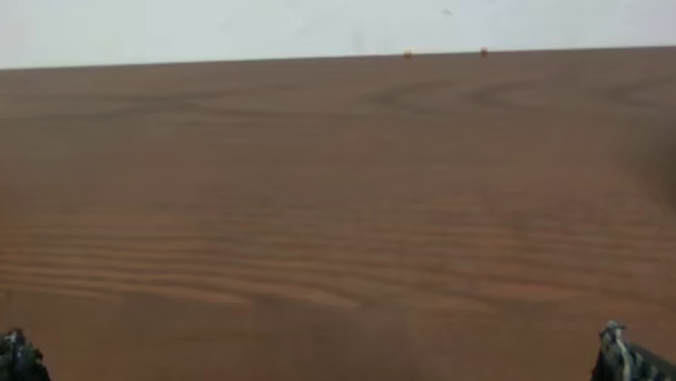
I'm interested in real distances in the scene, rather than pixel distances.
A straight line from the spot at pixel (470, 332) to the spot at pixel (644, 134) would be 9.6 inches long.
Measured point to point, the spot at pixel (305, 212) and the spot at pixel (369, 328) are 4.3 inches apart.
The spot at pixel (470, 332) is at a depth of 11.7 inches.
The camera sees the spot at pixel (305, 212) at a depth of 15.3 inches.
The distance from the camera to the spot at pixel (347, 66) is 22.9 inches.
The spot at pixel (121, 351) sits 11.9 inches from the camera.
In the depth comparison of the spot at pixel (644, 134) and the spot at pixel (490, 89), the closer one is the spot at pixel (644, 134).
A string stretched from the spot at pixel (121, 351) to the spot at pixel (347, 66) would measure 14.6 inches.
